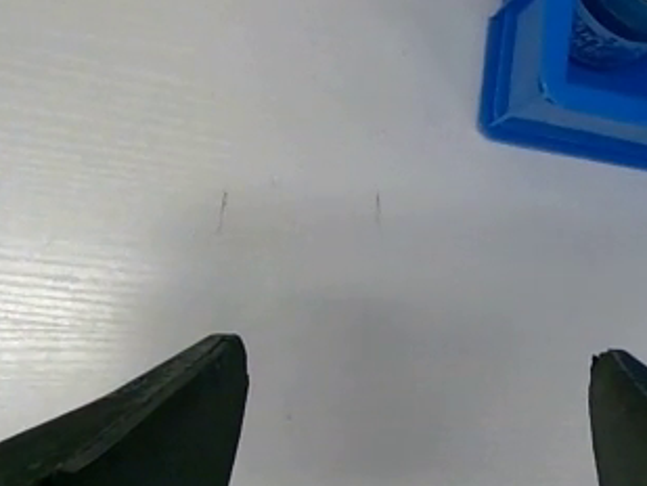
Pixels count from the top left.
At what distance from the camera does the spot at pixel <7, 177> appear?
Somewhere near 334 millimeters.
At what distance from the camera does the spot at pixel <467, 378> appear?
Somewhere near 356 millimeters.
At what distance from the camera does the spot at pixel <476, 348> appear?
Somewhere near 357 millimeters.
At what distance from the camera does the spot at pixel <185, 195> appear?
Somewhere near 344 millimeters.
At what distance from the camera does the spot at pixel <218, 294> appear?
Somewhere near 343 millimeters.
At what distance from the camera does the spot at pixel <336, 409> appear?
Somewhere near 347 millimeters.
